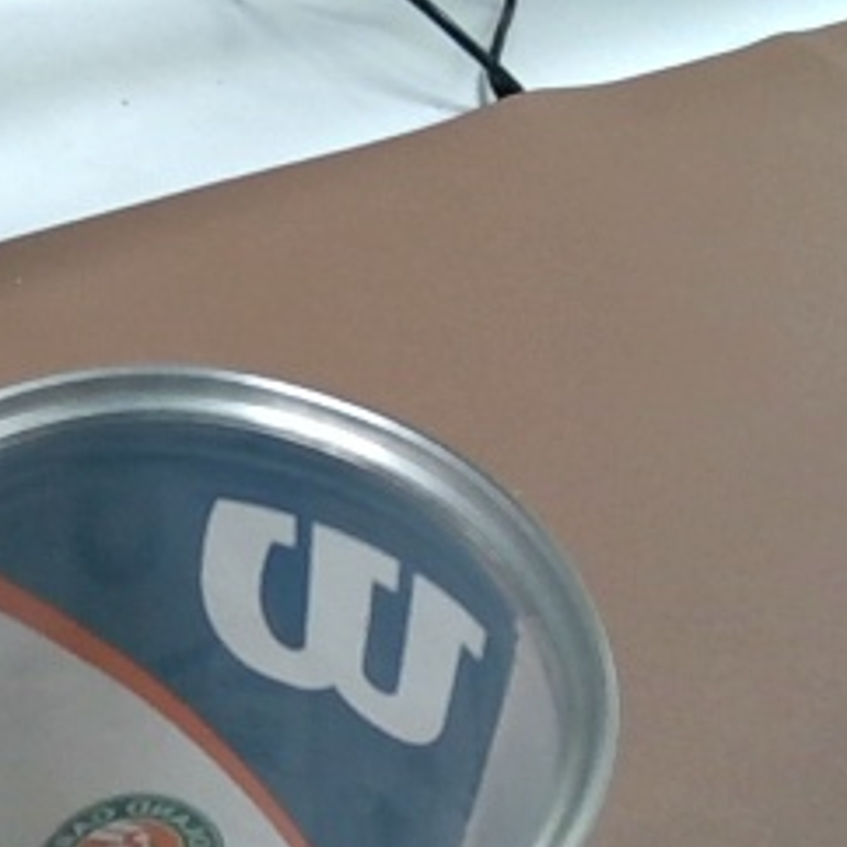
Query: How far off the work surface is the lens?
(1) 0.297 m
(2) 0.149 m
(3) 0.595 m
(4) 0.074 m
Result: (1)
